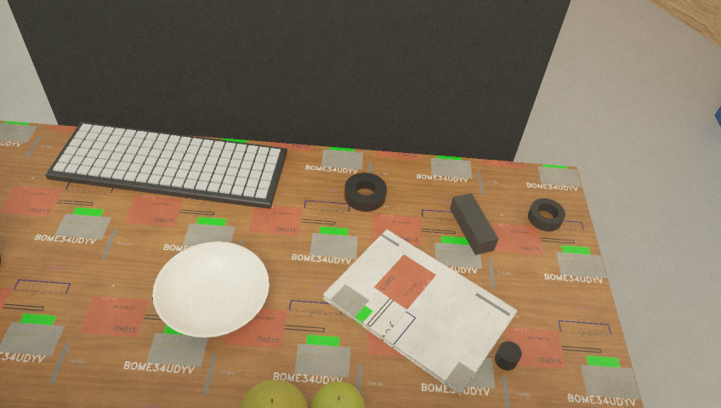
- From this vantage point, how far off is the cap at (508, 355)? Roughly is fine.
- Approximately 761 mm
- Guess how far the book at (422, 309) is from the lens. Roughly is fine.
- Approximately 815 mm
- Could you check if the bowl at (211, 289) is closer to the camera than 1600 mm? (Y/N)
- Y
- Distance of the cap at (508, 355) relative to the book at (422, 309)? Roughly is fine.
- Approximately 127 mm
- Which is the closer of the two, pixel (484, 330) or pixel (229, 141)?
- Pixel (484, 330)
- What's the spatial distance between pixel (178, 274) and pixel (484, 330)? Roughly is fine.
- Approximately 423 mm
